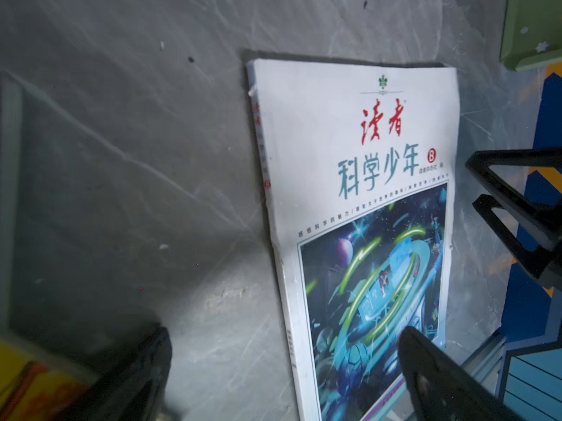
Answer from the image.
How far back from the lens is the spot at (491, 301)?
approx. 37.6 cm
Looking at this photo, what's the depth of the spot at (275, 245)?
approx. 12.6 cm
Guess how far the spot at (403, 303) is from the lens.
approx. 20.5 cm
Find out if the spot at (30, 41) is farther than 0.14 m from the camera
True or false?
false
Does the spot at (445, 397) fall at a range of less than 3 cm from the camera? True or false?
false
